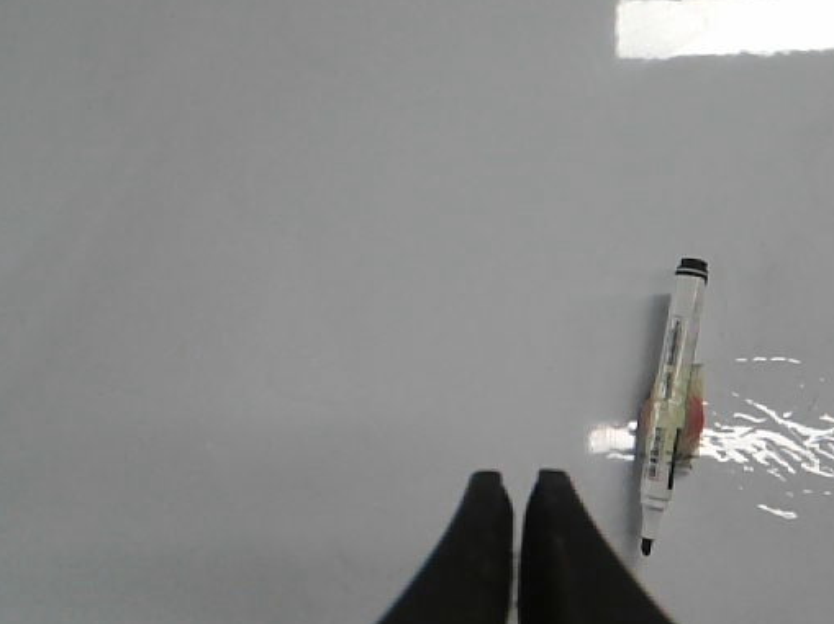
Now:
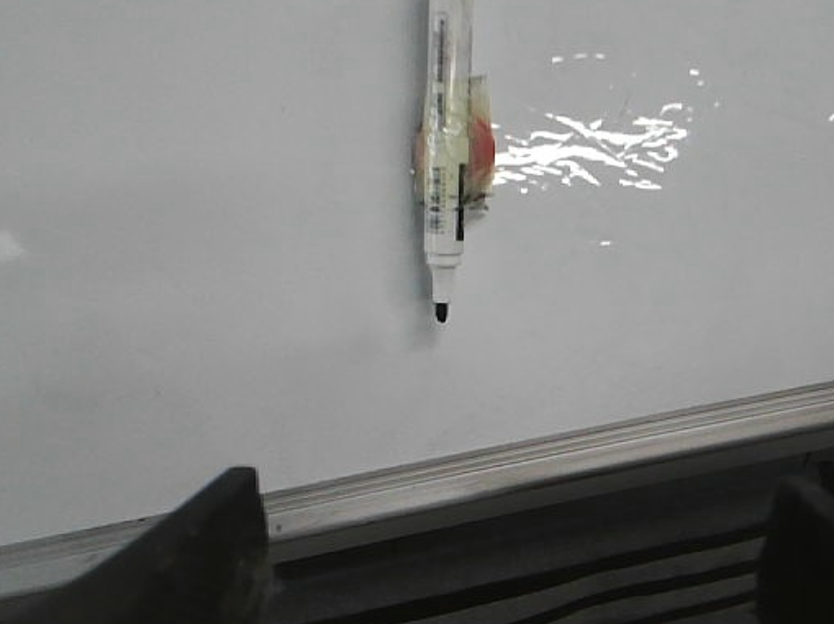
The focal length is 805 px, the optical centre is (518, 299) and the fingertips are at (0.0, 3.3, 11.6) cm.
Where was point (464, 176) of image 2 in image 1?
[679, 438]
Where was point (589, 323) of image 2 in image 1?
[767, 583]
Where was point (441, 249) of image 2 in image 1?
[653, 493]
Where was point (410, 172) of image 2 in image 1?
[635, 429]
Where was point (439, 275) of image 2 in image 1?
[649, 515]
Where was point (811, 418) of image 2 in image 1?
out of view
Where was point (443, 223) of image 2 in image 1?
[658, 472]
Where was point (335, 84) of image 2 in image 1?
[591, 355]
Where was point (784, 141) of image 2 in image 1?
out of view
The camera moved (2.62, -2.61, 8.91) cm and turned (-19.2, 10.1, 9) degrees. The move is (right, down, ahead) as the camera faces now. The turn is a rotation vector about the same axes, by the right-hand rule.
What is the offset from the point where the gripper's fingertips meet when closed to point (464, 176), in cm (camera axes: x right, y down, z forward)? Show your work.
Match in image 1: (679, 438)
Lens distortion: small
With the camera's turn undone = (679, 438) rotated by (19.2, -10.1, -9) degrees = (533, 151)
Disparity in x = 533 - 464 = 69 px
Pixels from centre = 533 - 518 = 15 px
Depth = (focal length * move right - pixels from centre * move ahead) / disparity = (805 * 2.62 - 15 * 8.91) / 69 = (2109.1 - 133.65) / 69 = 1975.45 / 69 = 28.6 cm
Right of the camera = (x - centre x) * depth / focal length = (464 - 518) * 28.6 / 805 = -1.9 cm
Down from the camera = (y - centre y) * depth / focal length = (176 - 299) * 28.6 / 805 = -4.4 cm
Offset = (right, down, depth) - fingertips = (-1.9, -4.4, 28.6) - (0.0, 3.3, 11.6) = (-1.9, -7.7, 17.0) cm
Between the fingers? no
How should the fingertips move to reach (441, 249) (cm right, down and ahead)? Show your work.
Match in image 1: (653, 493)
Lens distortion: small
With the camera's turn undone = (653, 493) rotated by (19.2, -10.1, -9) degrees = (515, 207)
Disparity in x = 515 - 441 = 74 px
Pixels from centre = 515 - 518 = -3 px
Depth = (focal length * move right - pixels from centre * move ahead) / disparity = (805 * 2.62 - (-3) * 8.91) / 74 = (2109.1 - (-26.73)) / 74 = 2135.83 / 74 = 28.9 cm
Right of the camera = (x - centre x) * depth / focal length = (441 - 518) * 28.9 / 805 = -2.8 cm
Down from the camera = (y - centre y) * depth / focal length = (249 - 299) * 28.9 / 805 = -1.8 cm
Offset = (right, down, depth) - fingertips = (-2.8, -1.8, 28.9) - (0.0, 3.3, 11.6) = (-2.8, -5.1, 17.3) cm
Between the fingers? no
